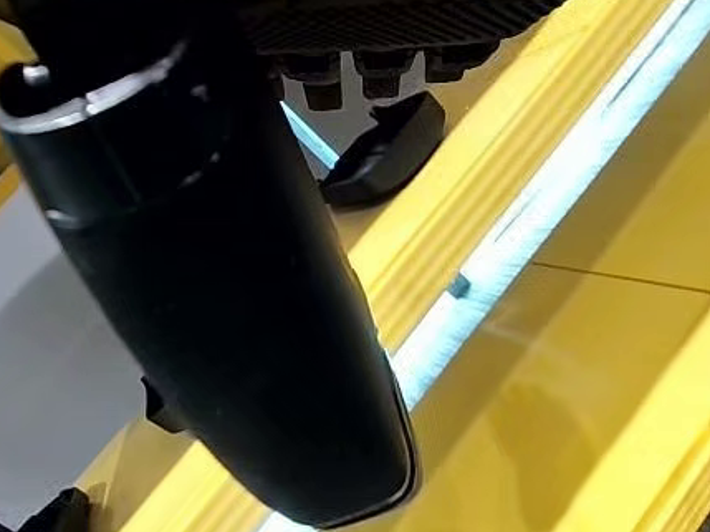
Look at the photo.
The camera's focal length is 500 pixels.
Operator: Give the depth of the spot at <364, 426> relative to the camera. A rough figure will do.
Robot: Approx. 87 millimeters.
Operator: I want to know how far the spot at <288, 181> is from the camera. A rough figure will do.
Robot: Approx. 70 millimeters.
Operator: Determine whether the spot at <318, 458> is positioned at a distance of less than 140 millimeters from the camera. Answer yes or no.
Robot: Yes.
